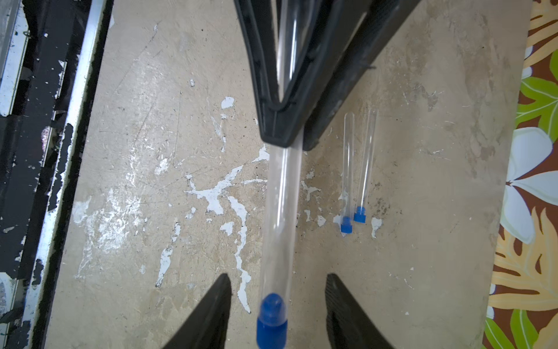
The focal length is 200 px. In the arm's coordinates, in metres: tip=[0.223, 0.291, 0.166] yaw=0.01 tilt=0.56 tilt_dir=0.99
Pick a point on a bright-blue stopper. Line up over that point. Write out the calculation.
Bright-blue stopper: pixel (271, 315)
Going straight down, the gripper lands at: (279, 285)
Error right in the image ≈ -0.004 m
Error up in the image ≈ -0.010 m
Image right, in the arm's axes = (cos(yaw), sin(yaw)) = (cos(0.01), sin(0.01)) = (1.000, 0.010)
Image up, in the arm's axes = (-sin(yaw), cos(yaw)) = (-0.010, 1.000)
Move = error right × image right + error up × image up = -0.004 × (1.000, 0.010) + (-0.010) × (-0.010, 1.000) = (-0.004, -0.010) m
Target = tip + move = (0.223, 0.291) + (-0.004, -0.010) = (0.219, 0.281) m
Distance to move = √((-0.004)² + (-0.010)²) = 0.011 m
Already lined up (within 0.02 m)? 0.011 < 0.02, so yes
